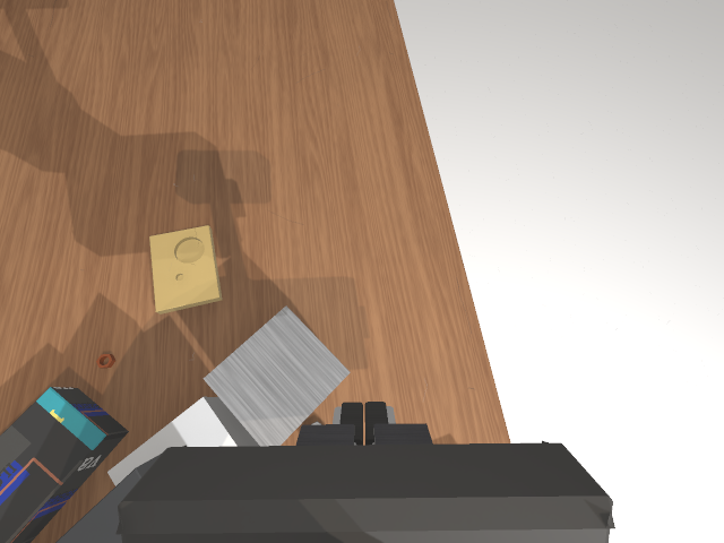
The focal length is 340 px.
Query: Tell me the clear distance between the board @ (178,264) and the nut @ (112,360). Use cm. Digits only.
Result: 4.3
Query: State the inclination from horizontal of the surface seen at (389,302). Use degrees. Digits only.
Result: 0
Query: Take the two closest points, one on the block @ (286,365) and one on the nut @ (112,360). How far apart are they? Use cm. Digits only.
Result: 8.4
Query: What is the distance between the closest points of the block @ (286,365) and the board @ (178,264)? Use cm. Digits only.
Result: 5.4
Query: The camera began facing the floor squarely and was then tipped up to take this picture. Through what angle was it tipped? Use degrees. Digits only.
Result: 21
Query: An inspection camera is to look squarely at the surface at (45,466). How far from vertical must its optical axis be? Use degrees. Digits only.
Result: 0
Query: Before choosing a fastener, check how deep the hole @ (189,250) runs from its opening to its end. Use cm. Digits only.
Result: 0.4
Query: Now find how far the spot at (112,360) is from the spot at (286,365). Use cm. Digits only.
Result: 14.1
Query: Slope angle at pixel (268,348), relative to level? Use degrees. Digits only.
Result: 0
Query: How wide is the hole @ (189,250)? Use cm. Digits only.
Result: 2.4
